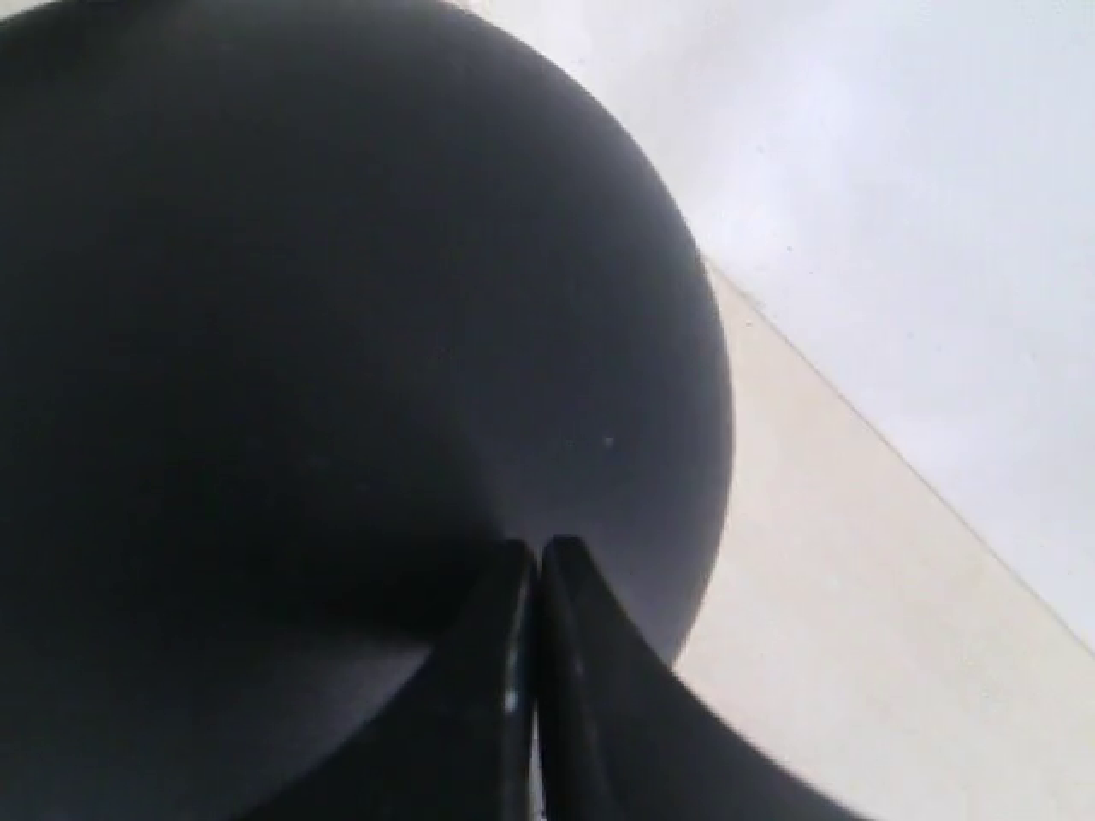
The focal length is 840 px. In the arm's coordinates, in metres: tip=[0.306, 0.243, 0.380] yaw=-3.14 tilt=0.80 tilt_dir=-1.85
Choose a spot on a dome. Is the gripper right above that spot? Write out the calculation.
Dome: pixel (308, 308)
Spot straight below the gripper: (323, 696)
Offset right in the picture ≈ -0.037 m
Offset up in the picture ≈ 0.032 m
Picture right, in the arm's axes = (cos(yaw), sin(yaw)) = (cos(-3.14), sin(-3.14)) = (-1.000, -0.002)
Picture up, in the arm's axes = (-sin(yaw), cos(yaw)) = (0.002, -1.000)
Move = offset right × picture right + offset up × picture up = -0.037 × (-1.000, -0.002) + 0.032 × (0.002, -1.000) = (0.037, -0.032) m
Target = tip + move = (0.306, 0.243) + (0.037, -0.032) = (0.343, 0.211) m
Length of the move = √(0.037² + (-0.032)²) = 0.049 m
Lined up (within 0.02 m)? 0.049 ≥ 0.02, so no
